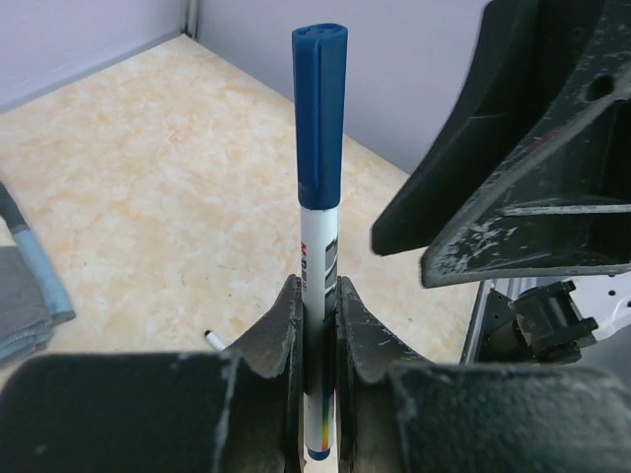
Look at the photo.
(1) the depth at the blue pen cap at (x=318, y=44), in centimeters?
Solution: 7.6 cm
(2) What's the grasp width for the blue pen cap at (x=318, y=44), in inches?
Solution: 0.4 in
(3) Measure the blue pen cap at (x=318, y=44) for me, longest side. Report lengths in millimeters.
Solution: 40 mm
